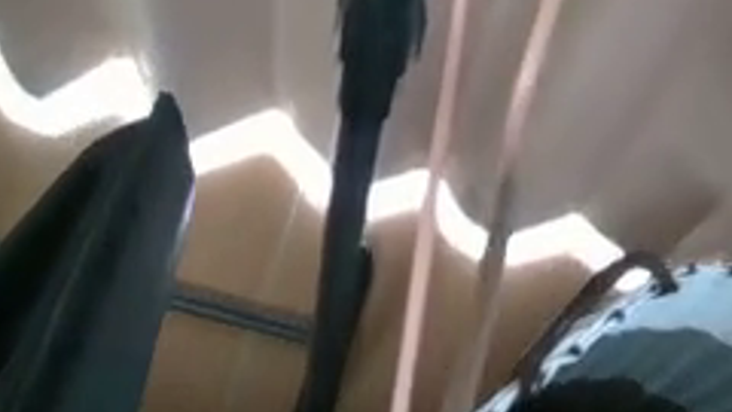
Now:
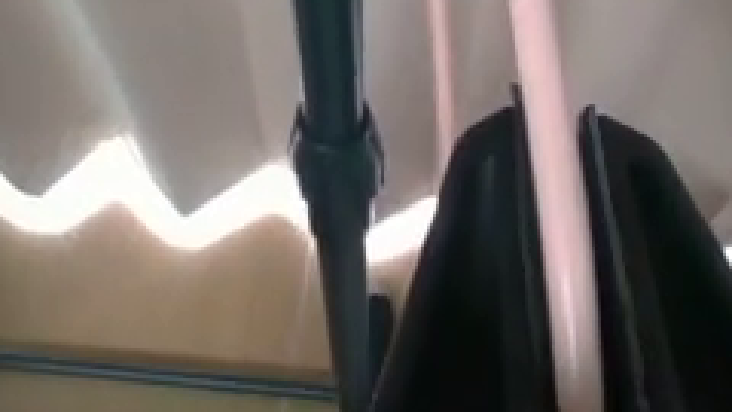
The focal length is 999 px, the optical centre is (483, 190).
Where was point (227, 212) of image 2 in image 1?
[220, 147]
